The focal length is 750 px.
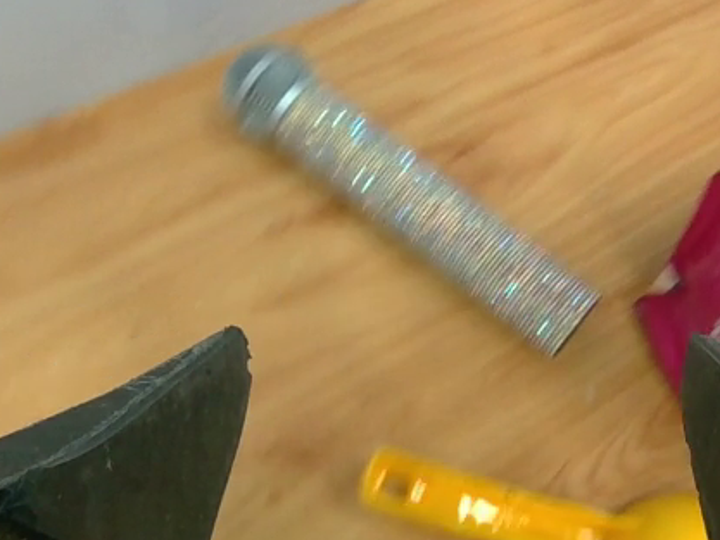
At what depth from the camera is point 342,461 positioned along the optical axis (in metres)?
0.345

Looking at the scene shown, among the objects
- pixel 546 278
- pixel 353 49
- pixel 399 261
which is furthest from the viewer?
pixel 353 49

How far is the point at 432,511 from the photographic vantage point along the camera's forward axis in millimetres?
313

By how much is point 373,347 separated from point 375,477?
7.4 centimetres

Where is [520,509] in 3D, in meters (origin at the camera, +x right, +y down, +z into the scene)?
(0.067, 0.101, 0.307)

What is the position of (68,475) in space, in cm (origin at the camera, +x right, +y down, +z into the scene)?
(-3.2, 2.3, 8.7)

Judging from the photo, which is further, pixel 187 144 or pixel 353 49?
pixel 353 49

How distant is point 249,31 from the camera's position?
0.470 metres

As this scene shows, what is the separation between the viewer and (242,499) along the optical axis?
33.8 centimetres

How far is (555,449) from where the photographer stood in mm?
345

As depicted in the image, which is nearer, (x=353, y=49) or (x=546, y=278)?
(x=546, y=278)

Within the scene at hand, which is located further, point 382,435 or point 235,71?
point 235,71

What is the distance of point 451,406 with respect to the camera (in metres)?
0.357

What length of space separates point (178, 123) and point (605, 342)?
10.51 inches

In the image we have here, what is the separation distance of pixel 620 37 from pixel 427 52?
0.133 metres

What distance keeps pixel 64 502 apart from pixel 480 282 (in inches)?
11.27

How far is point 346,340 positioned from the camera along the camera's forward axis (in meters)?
0.374

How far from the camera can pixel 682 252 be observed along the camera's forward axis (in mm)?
320

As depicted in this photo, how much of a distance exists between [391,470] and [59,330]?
176 millimetres

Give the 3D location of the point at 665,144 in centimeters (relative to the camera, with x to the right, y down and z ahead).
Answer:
(18.7, -7.7, 43.6)

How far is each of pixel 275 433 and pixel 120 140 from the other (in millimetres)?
194

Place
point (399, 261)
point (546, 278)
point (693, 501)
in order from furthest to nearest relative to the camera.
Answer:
1. point (399, 261)
2. point (546, 278)
3. point (693, 501)

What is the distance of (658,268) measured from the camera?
0.392 meters
